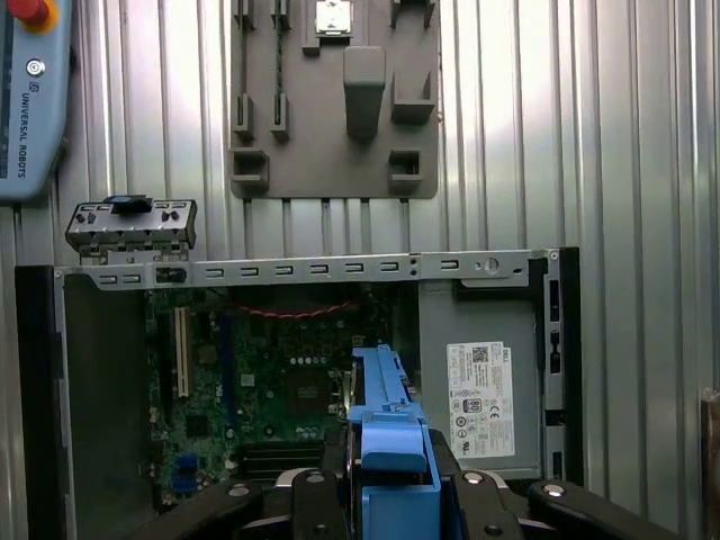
- The white label less wide than 4 in?
- yes
- Measure longest side of the white label. (Unit: inches) No need to be exact.
- 3 in
- Work out whether the disk or the white label is the more distant one.
- the white label
- Which of the two, the metal bracket or the motherboard, is further from the camera?
- the motherboard
- Roughly how far is the metal bracket near (129, 225) from the white label near (484, 394) in the actual scene? (Unit: inches) No need to be exact.
- 11 in
